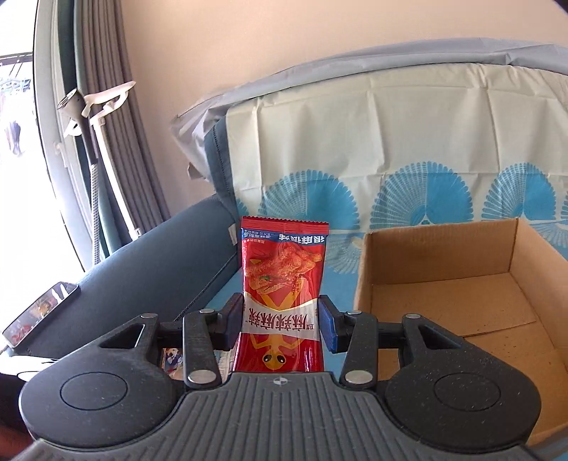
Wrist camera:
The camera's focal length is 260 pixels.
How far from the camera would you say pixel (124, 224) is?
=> The camera sees pixel (124, 224) at a depth of 32.4 inches.
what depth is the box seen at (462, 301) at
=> The camera sees the box seen at (462, 301) at a depth of 13.0 inches.
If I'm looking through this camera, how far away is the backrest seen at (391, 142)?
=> The backrest seen at (391, 142) has a depth from the camera of 22.2 inches.
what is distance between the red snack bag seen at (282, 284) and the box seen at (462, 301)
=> The distance separating the red snack bag seen at (282, 284) and the box seen at (462, 301) is roughly 13.4 inches.
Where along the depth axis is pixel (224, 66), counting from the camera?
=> From the viewpoint of this photo, pixel (224, 66) is 30.3 inches away.
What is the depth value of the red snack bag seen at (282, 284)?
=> Along the camera's viewing axis, the red snack bag seen at (282, 284) is 5.9 inches out.
